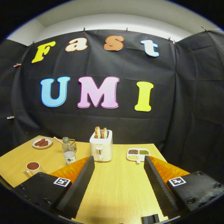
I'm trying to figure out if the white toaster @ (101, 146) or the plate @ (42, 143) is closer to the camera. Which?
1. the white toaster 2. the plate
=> 1. the white toaster
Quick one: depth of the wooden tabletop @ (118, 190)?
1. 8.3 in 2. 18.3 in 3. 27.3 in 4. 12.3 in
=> 4. 12.3 in
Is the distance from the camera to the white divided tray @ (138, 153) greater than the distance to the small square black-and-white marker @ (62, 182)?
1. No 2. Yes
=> 2. Yes
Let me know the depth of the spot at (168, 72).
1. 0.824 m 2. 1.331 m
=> 1. 0.824 m
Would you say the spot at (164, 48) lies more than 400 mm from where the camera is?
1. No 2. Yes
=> 2. Yes
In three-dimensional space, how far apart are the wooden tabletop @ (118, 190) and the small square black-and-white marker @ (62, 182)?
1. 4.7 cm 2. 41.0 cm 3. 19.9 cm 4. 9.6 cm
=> 2. 41.0 cm
